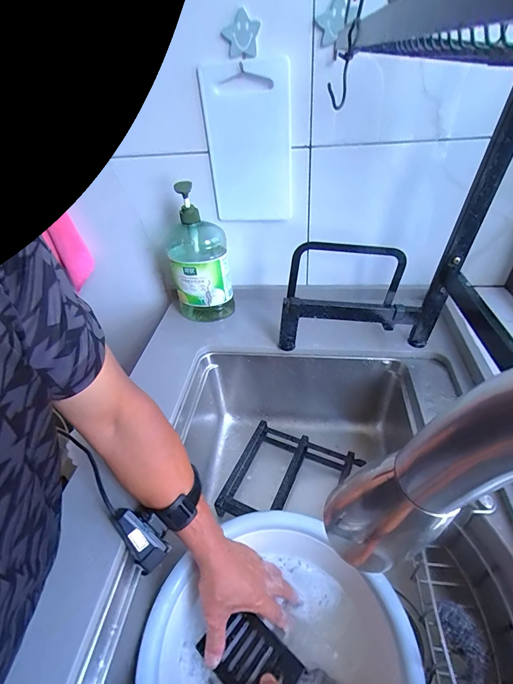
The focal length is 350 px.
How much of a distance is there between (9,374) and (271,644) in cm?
47.0

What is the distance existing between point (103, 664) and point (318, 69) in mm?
854

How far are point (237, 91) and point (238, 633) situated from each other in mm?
821

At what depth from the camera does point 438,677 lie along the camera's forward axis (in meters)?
0.40

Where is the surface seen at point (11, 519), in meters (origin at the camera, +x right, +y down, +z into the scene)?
(-0.181, 0.131, 0.257)

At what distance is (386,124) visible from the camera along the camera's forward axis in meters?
0.73

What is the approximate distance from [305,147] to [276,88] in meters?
0.10

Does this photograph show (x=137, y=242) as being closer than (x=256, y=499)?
No

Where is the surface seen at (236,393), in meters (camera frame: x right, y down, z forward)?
(-0.045, 0.115, 0.768)

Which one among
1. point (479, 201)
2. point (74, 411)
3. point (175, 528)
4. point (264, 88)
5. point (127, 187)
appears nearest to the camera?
point (74, 411)

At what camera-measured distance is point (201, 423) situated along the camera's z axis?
0.78m

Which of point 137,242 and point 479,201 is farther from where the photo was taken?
point 137,242

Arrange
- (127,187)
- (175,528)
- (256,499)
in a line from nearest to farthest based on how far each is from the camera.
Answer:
1. (175,528)
2. (256,499)
3. (127,187)

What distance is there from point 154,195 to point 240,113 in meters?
0.24

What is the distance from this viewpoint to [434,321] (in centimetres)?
64.2

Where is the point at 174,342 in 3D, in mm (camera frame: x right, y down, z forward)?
(-188, 1, 798)

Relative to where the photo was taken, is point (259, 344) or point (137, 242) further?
point (137, 242)

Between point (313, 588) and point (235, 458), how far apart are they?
0.28m

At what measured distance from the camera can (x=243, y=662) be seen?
0.44 meters

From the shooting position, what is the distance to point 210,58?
56.2 cm

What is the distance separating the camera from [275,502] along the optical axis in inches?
24.50

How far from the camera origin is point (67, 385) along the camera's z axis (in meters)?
0.31

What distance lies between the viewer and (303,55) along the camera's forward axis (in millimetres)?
553
